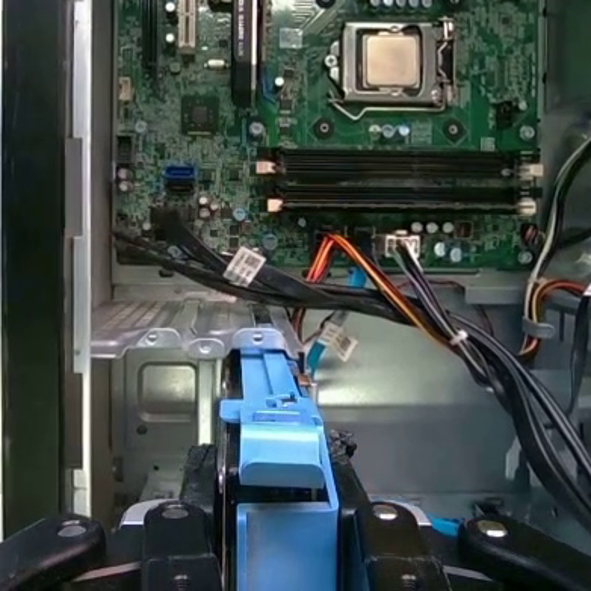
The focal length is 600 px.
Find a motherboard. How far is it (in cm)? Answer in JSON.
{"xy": [331, 23], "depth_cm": 34.4}
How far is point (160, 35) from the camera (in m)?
0.341
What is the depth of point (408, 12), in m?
0.342
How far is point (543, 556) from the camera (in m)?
0.098
